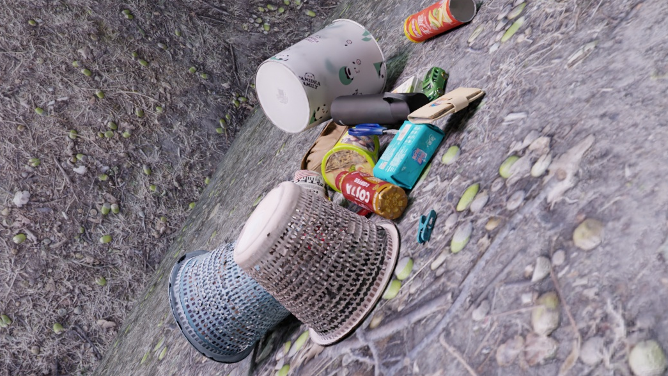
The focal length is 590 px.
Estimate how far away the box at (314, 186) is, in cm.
114.6
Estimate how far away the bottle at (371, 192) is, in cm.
102.0
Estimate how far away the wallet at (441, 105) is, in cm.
99.9
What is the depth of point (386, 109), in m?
1.164
